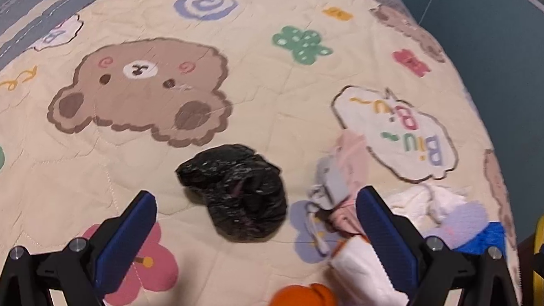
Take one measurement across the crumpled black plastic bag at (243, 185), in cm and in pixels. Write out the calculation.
Actual span: about 6.3 cm
Edges: (208, 214), (272, 163)
Span in pixels = sqrt((272 - 208)^2 + (214 - 163)^2) = 82 px
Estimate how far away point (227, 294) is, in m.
0.15
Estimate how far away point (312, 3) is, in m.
0.48
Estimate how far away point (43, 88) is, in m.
0.24
